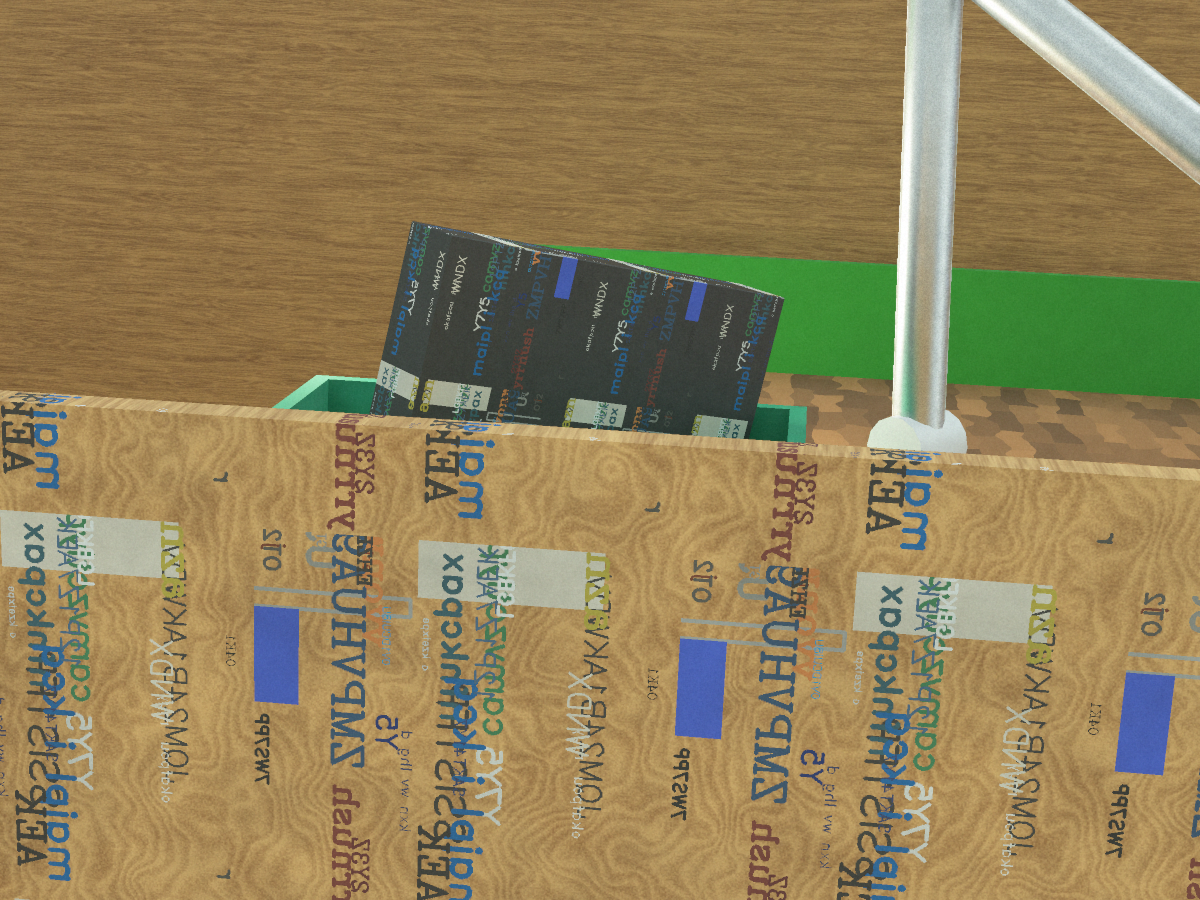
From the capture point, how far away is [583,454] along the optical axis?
0.748m

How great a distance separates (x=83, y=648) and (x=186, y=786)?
74 millimetres

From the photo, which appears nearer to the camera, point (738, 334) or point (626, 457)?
point (626, 457)

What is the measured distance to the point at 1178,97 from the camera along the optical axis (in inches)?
53.13

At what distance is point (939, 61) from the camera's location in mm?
1462

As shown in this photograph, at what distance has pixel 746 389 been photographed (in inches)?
55.68

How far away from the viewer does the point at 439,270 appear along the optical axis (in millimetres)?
1232

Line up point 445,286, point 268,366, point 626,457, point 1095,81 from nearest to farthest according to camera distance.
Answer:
1. point 626,457
2. point 445,286
3. point 1095,81
4. point 268,366

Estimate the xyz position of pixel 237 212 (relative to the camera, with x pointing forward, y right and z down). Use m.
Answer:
(4.530, -0.886, -0.580)

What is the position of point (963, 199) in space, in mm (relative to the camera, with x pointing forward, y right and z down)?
(4251, 833, -574)

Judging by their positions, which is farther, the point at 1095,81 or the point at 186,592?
the point at 1095,81

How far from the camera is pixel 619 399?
1344 mm

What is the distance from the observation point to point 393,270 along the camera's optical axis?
4502 mm

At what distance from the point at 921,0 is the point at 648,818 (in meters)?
0.877

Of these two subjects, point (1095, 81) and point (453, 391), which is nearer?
point (453, 391)

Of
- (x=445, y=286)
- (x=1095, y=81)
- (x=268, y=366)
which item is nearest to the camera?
(x=445, y=286)

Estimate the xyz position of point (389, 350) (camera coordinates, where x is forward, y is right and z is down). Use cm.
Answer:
(127.2, -14.4, -6.8)

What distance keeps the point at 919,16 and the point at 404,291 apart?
1.613ft

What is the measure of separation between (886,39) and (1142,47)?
56.3 centimetres

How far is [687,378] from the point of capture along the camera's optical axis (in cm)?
137.7

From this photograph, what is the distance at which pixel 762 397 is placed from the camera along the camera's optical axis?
2.566 metres

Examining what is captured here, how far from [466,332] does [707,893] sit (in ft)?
1.811

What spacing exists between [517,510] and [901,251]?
0.821 m
